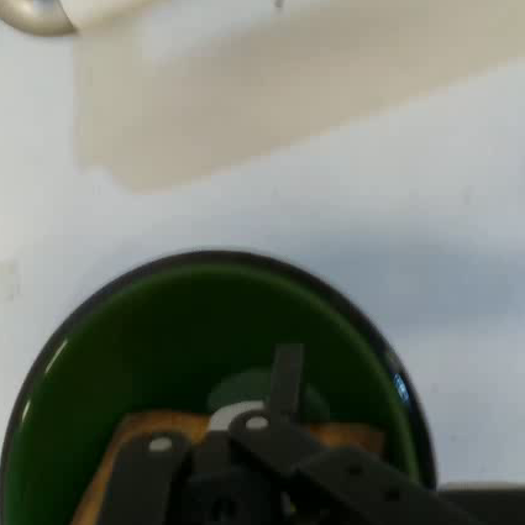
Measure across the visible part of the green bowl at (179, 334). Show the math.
Real size ≈ 14.1 cm
Edges: (14, 403), (397, 359)
Size in pixels = sqrt((397 - 14)^2 + (403 - 359)^2) = 386 px
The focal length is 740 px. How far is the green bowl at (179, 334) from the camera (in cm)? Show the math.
Distance from the camera = focal length * real size / size in pixels = 740 * 14.1 / 386 = 27.0 cm
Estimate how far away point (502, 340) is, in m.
0.280
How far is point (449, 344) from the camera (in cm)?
28.6
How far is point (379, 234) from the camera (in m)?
0.302
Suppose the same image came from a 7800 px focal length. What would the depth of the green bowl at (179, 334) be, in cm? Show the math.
Distance from the camera = focal length * real size / size in pixels = 7800 * 14.1 / 386 = 284.9 cm
